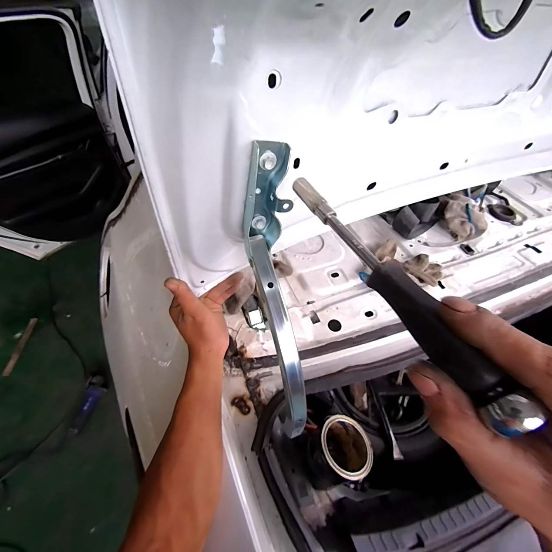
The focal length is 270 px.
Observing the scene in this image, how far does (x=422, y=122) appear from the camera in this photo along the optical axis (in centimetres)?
37.5

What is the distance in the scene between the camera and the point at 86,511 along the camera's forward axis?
1.286 m

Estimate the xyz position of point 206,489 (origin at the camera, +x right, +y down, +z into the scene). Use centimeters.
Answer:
(-8.6, 26.5, 34.0)

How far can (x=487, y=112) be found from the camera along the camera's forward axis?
1.380ft

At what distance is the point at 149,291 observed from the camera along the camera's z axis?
1.715 ft

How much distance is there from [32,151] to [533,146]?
5.238ft

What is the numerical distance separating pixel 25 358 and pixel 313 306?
186.0cm

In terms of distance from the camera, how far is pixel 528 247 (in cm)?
66.4

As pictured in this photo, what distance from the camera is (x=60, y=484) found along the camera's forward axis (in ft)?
4.134

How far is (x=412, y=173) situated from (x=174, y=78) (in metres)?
0.355

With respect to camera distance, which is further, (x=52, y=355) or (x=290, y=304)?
(x=52, y=355)

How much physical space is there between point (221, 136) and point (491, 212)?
80.9 centimetres

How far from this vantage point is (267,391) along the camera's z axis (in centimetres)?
44.9

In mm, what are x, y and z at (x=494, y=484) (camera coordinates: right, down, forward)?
(104, 99, 130)

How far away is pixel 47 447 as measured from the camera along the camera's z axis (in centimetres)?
126.4

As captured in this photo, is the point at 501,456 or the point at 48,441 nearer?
the point at 501,456

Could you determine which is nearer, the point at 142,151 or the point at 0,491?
the point at 142,151

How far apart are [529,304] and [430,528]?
51.7 cm

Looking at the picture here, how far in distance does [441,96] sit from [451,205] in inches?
14.94

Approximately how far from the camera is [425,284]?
21.48 inches

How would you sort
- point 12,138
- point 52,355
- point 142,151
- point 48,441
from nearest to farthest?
point 142,151, point 12,138, point 48,441, point 52,355

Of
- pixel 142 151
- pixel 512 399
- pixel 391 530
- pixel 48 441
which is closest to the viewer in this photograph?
pixel 512 399

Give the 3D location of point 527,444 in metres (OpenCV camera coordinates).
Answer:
(0.117, 0.078, 0.127)
